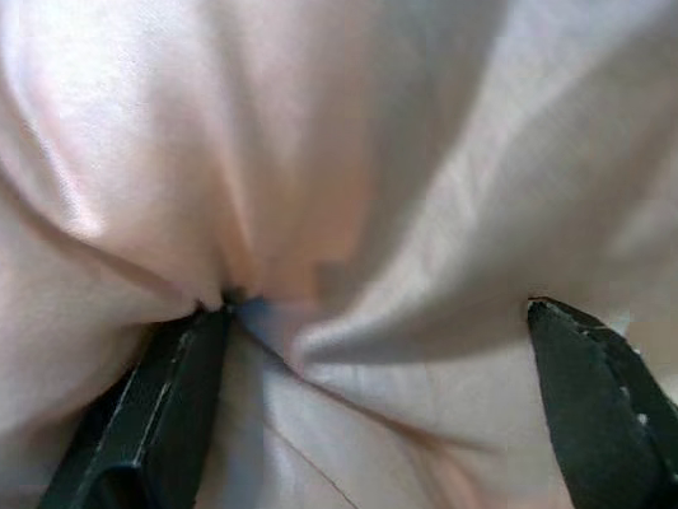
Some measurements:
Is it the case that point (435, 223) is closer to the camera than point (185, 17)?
No
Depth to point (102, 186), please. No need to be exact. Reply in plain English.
Point (102, 186) sits 67 mm from the camera.
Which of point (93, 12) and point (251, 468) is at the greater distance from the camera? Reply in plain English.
Of point (93, 12) and point (251, 468), the one sitting further away is point (251, 468).
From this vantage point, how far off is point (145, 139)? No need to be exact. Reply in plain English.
In this image, the depth of point (145, 139) is roughly 67 mm.
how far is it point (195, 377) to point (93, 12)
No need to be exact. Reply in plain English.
The direct distance between point (195, 377) and point (93, 12) works out to 54 mm.
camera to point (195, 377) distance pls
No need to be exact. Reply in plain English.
Along the camera's viewing axis, point (195, 377) is 83 mm out.
